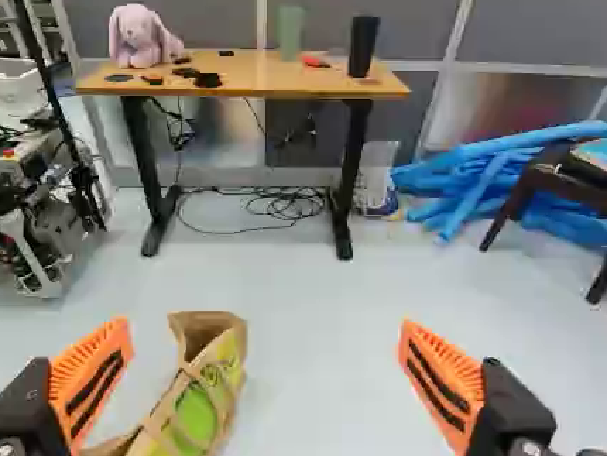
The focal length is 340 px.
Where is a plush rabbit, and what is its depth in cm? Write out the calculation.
Position in the image: (143, 44)
Endpoints: (109, 36), (174, 36)
Size in the image = 174 - 109 = 65 px
Physical size ≈ 20.8 cm
Distance = focal length × physical size / size in the image = 340 × 20.8 / 65 = 108.8 cm
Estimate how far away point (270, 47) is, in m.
1.373
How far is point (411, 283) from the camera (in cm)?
130.3
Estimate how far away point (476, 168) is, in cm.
145.4
